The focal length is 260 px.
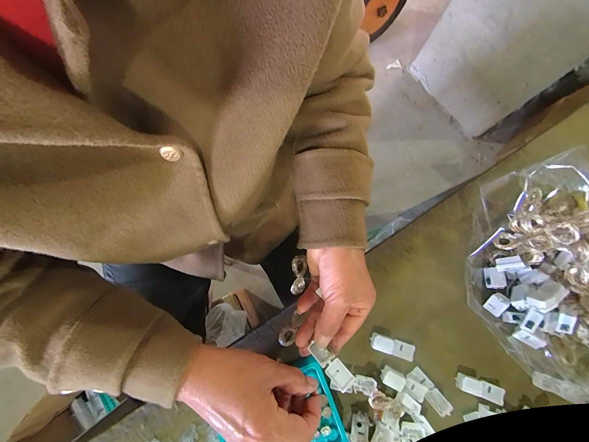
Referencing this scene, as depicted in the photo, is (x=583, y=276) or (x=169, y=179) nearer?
(x=169, y=179)

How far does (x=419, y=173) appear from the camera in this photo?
3.596ft

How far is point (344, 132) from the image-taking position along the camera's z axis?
26.4 cm

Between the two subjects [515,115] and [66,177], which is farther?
[515,115]

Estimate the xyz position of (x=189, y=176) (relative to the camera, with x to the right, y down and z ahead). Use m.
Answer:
(-0.091, -0.038, 0.221)

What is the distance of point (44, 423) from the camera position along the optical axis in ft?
2.441

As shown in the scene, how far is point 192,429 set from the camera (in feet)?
0.987

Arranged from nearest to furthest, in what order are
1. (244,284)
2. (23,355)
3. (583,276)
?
1. (23,355)
2. (583,276)
3. (244,284)

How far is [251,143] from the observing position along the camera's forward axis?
0.658 feet

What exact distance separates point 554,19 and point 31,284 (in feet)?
3.889

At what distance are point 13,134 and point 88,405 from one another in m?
1.074

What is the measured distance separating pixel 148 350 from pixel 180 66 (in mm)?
221

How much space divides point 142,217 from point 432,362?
36.8 cm

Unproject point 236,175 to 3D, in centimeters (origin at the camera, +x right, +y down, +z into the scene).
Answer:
(-4.9, -3.8, 21.7)

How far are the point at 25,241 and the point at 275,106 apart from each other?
0.607 ft

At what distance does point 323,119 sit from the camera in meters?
0.271

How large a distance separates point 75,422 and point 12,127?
115.3 centimetres

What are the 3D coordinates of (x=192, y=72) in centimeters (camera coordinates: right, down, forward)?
(-6.8, -9.9, 17.1)

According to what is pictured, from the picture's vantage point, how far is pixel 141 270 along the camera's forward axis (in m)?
0.419

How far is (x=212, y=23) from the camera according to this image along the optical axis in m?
0.156

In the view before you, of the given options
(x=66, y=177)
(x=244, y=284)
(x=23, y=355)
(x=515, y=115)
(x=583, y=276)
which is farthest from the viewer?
(x=515, y=115)

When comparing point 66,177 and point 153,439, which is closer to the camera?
point 66,177

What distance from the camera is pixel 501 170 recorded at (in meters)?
0.360
